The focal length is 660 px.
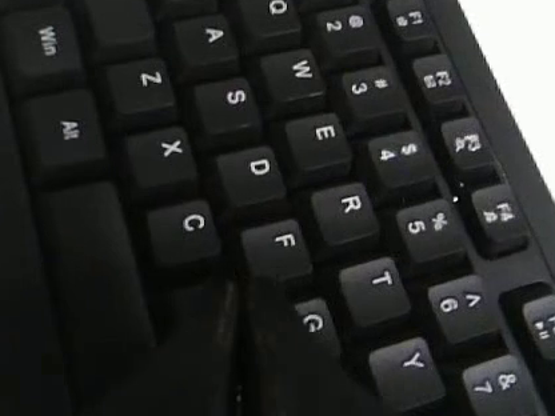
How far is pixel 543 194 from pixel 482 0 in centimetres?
7.3

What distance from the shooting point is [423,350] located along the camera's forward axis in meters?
0.149

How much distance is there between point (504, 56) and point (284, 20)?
78 millimetres

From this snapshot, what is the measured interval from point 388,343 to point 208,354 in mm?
71

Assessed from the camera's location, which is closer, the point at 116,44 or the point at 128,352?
the point at 128,352

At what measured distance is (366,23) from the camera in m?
0.174

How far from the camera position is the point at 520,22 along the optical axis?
213 millimetres

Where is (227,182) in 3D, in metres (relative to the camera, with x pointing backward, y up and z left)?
(-0.151, 0.006, 0.012)

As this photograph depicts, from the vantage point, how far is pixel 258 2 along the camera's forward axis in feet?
0.554

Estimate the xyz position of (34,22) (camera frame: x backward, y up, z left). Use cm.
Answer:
(-15.4, 4.5, 5.9)

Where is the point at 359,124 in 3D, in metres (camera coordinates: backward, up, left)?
(-0.165, 0.021, -0.020)

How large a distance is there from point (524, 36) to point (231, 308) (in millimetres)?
156

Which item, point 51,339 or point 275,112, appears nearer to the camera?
point 51,339

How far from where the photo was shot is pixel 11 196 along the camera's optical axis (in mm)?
143

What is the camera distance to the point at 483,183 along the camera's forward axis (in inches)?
6.66

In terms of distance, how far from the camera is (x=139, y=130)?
152mm

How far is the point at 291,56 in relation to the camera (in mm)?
166

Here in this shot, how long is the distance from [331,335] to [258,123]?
52 mm

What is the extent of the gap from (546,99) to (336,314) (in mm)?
105

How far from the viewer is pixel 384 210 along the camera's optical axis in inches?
6.32
